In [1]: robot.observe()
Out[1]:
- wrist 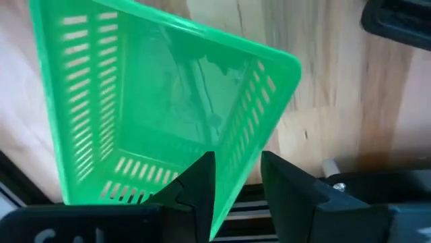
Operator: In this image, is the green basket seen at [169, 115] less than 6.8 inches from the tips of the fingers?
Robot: yes
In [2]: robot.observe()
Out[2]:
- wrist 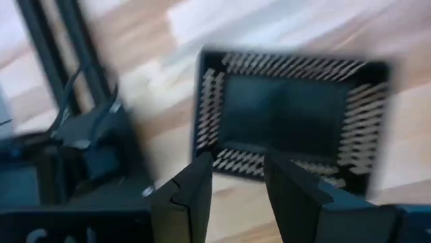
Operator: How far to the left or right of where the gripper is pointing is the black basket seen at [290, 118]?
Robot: right by 2.6 inches
